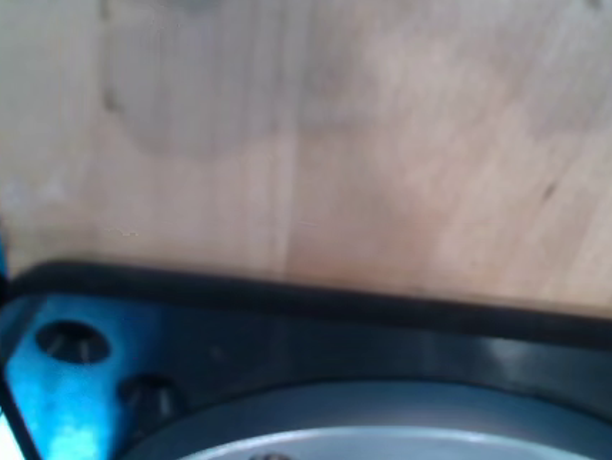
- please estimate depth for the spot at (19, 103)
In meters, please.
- approx. 0.117 m
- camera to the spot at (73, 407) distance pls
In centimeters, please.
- approx. 15.7 cm
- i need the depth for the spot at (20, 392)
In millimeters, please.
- approx. 155 mm
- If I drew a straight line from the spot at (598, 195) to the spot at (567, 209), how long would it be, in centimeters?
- approx. 0.5 cm
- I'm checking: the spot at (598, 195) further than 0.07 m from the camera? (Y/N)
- Y
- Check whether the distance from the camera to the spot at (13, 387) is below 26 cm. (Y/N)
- Y
